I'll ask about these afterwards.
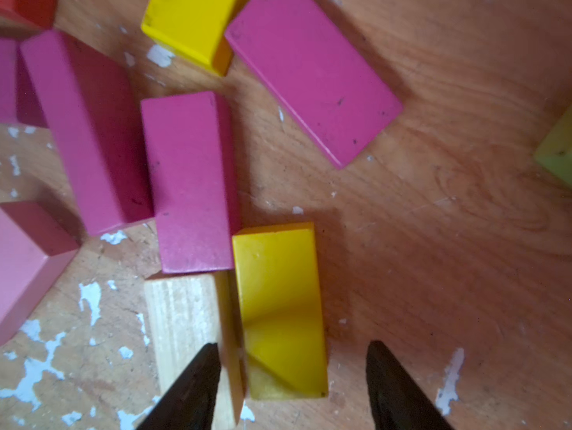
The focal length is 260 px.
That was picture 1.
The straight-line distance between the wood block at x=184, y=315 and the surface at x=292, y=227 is 0.05 m.
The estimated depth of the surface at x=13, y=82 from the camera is 0.10 m.
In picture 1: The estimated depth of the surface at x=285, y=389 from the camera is 0.10 m.
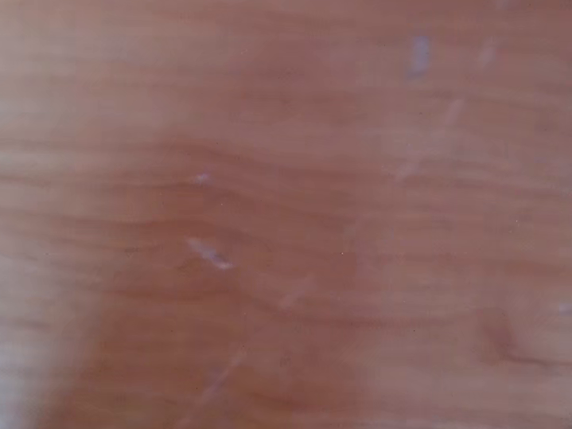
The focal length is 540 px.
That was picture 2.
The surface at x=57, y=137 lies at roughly 0.09 m from the camera.
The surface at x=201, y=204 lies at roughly 0.09 m from the camera.
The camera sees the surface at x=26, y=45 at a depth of 0.09 m.
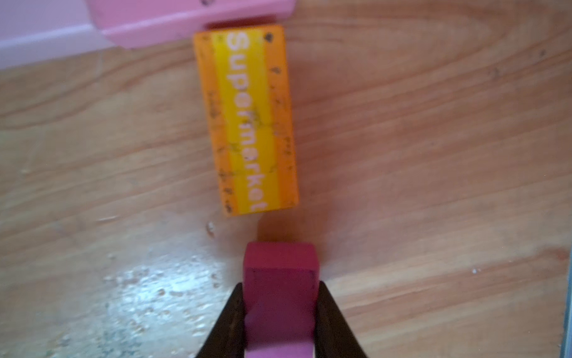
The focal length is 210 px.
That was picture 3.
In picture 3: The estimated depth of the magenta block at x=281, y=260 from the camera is 0.08 m.
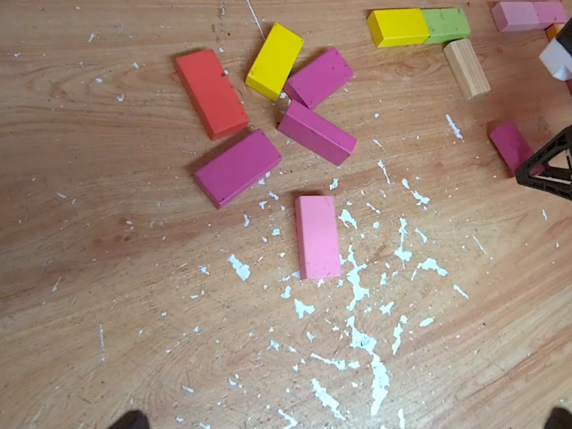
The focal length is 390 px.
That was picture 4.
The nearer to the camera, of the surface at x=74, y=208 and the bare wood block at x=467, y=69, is the surface at x=74, y=208.
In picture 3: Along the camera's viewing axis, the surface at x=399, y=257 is 0.11 m out.
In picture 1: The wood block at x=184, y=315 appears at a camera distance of 0.11 m.
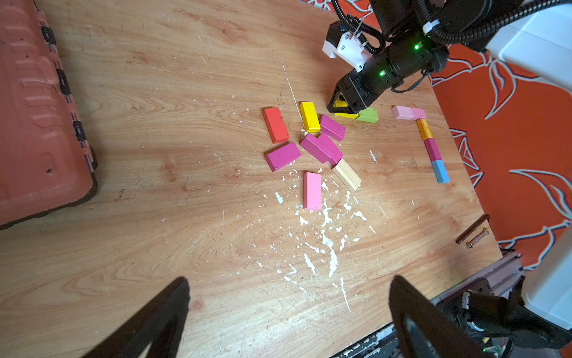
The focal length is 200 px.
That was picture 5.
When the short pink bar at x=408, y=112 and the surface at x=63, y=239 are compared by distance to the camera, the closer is the surface at x=63, y=239.
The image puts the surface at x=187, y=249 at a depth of 0.26 m.
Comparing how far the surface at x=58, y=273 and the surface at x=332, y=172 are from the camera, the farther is the surface at x=332, y=172.
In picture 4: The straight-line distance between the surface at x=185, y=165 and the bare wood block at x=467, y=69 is 0.30 m.
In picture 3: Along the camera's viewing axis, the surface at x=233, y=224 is 0.10 m out.
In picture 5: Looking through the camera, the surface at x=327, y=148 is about 0.38 m away.
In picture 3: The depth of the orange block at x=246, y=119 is 0.07 m.
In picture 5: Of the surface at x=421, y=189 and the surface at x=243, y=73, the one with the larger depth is the surface at x=421, y=189.
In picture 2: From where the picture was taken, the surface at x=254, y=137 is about 0.10 m away.
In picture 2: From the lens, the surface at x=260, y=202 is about 0.10 m away.
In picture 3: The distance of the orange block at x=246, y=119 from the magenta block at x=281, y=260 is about 0.05 m.
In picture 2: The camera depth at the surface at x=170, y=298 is 0.09 m.
